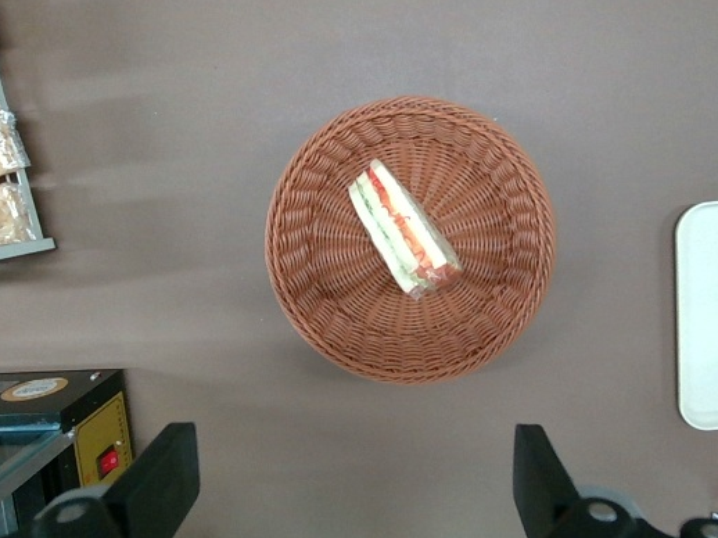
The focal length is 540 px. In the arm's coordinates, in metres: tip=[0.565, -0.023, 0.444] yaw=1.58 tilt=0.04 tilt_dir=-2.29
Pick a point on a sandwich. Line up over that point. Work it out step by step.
Sandwich: at (402, 230)
Spot straight below the gripper: (396, 267)
Gap right in the image ≈ 0.006 m
Gap up in the image ≈ 0.032 m
Image right, in the arm's axes = (cos(yaw), sin(yaw)) = (cos(1.58), sin(1.58)) = (-0.009, 1.000)
Image up, in the arm's axes = (-sin(yaw), cos(yaw)) = (-1.000, -0.009)
Move = gap right × image right + gap up × image up = 0.006 × (-0.009, 1.000) + 0.032 × (-1.000, -0.009) = (-0.032, 0.006) m
Target = tip + move = (0.565, -0.023) + (-0.032, 0.006) = (0.533, -0.017) m
Length of the move = √((-0.032)² + 0.006²) = 0.033 m
Already lined up (within 0.02 m)? 0.033 ≥ 0.02, so no
